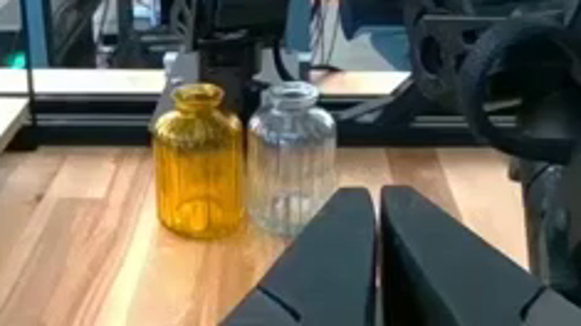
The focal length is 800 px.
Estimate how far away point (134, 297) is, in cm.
49.0
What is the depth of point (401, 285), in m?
0.084
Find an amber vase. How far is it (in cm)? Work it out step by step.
Location: (196, 142)
Edge pixels: (196, 84), (200, 238)
Span in pixels = √((200 − 196)² + (238 − 84)²) = 154 px
Physical span ≈ 10.5 cm
Distance = focal length × physical span / span in pixels = 800 × 10.5 / 154 = 54.5 cm
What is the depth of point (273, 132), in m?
0.546
